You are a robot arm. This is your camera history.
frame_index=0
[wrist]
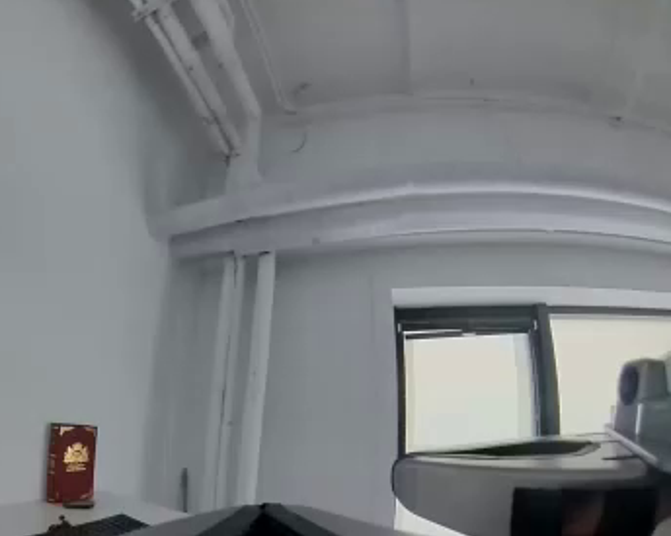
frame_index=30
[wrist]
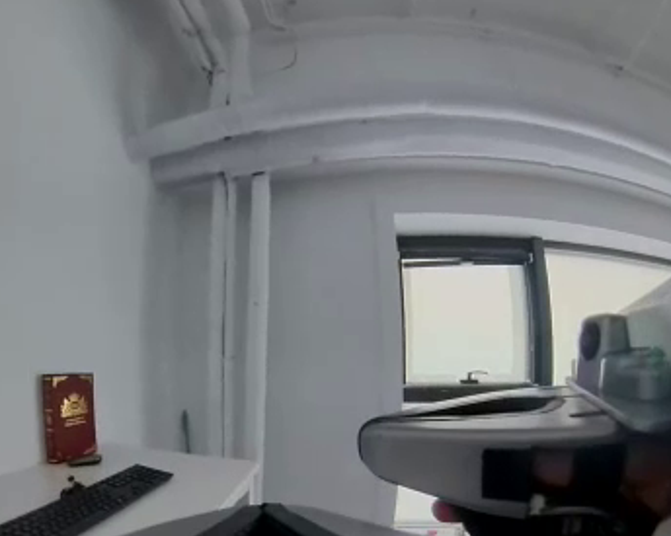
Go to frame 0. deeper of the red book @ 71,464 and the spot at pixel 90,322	The spot at pixel 90,322
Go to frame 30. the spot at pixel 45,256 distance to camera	0.64 m
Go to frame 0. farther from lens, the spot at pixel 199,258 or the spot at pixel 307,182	The spot at pixel 199,258
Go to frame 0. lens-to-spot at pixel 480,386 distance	1.58 m
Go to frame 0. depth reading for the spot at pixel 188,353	1.46 m
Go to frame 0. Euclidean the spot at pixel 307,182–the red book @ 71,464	1.41 m
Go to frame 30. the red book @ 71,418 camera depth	0.56 m
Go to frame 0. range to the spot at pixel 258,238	1.44 m
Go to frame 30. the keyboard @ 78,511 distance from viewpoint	0.27 m
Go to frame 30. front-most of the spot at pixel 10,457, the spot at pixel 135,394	The spot at pixel 10,457
